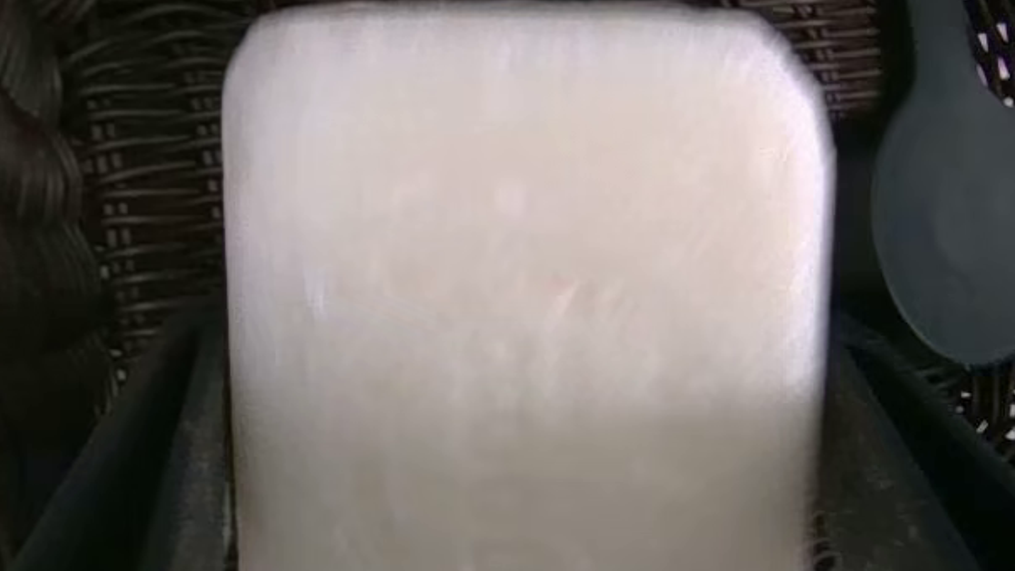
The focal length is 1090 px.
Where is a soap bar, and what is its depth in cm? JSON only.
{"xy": [521, 430], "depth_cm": 14.1}
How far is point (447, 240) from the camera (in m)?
0.138
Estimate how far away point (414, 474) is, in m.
0.141
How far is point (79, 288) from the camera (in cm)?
19.8
